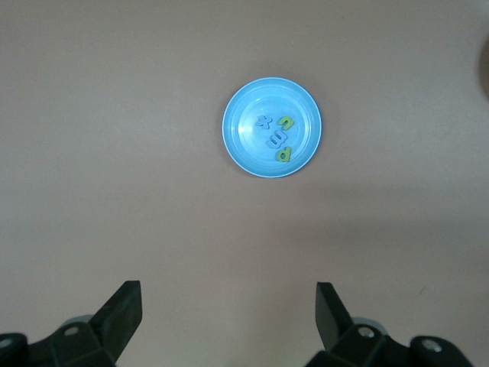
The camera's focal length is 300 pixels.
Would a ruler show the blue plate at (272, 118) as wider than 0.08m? yep
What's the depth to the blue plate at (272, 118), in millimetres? 611mm.
